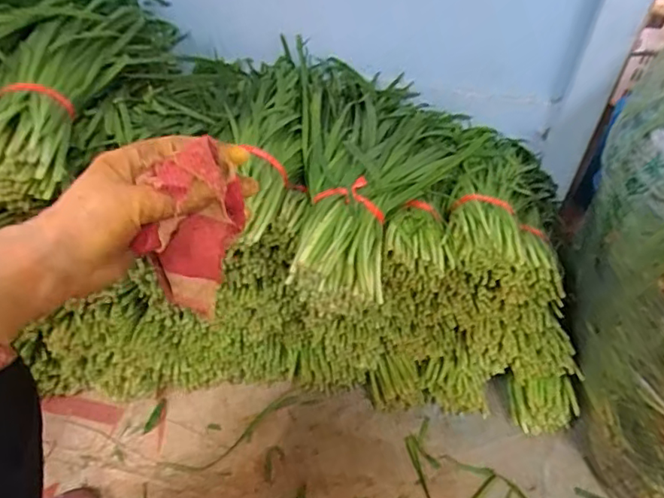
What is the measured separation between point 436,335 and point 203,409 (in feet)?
1.23

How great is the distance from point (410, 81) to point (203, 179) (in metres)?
0.66

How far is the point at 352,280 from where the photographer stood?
640 millimetres

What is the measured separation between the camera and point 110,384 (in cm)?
83.2

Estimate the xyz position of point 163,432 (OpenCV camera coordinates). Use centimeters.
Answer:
(-24.9, 27.2, 83.7)

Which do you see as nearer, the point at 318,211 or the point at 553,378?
the point at 318,211

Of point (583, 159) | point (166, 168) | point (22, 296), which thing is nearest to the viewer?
point (22, 296)

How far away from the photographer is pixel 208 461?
80.7cm

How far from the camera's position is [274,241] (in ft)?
2.31

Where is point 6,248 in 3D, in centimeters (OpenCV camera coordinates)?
(-19.1, 0.0, 33.5)

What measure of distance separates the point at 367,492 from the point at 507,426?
238 millimetres

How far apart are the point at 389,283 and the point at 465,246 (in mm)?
110

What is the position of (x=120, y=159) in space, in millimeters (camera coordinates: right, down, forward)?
(-140, -60, 377)

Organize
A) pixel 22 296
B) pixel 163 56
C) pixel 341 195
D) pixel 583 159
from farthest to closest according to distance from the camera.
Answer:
pixel 583 159 > pixel 163 56 > pixel 341 195 > pixel 22 296

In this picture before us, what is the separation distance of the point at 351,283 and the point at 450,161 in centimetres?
27.8

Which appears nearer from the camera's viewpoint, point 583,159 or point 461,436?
point 461,436

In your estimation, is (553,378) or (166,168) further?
(553,378)

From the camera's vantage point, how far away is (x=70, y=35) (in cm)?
69.7

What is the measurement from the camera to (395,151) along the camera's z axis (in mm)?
780

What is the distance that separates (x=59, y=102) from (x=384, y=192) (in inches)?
15.40

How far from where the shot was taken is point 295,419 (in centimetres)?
84.6

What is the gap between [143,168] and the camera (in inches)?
14.79

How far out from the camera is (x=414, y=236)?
0.72 metres
